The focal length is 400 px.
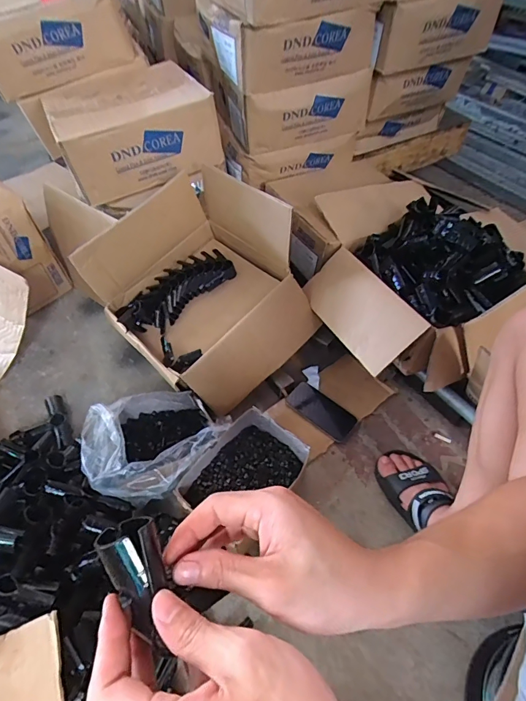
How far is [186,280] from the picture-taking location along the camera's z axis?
0.898 meters

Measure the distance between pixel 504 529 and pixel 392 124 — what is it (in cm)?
112.0

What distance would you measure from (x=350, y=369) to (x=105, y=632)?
2.477 ft

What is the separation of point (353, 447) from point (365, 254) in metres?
0.401

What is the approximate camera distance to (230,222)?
2.973ft

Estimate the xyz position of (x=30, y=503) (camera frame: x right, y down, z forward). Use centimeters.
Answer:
(-36.0, 23.8, 61.4)

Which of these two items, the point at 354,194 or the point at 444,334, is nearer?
the point at 444,334

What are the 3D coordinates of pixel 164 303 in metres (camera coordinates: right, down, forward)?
(-0.220, -0.106, 0.885)

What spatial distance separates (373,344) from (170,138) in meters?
0.606

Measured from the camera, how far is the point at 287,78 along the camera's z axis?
892 mm

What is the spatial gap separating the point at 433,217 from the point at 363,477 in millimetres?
513

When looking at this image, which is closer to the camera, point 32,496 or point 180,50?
point 32,496

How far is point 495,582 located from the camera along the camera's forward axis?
0.281 metres

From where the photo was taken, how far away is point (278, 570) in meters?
0.237

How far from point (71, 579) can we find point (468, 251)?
32.93 inches

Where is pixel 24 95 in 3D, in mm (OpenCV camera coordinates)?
(-562, -603, 936)

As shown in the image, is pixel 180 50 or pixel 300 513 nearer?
pixel 300 513

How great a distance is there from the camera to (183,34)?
1220 mm

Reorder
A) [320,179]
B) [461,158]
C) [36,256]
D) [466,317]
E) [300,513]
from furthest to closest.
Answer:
[461,158] → [320,179] → [36,256] → [466,317] → [300,513]

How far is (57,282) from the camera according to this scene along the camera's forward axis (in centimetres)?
104.2

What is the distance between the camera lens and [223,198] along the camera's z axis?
0.874 metres

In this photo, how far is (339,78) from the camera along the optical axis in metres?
0.896

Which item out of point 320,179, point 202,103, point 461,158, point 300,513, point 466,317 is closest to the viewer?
point 300,513
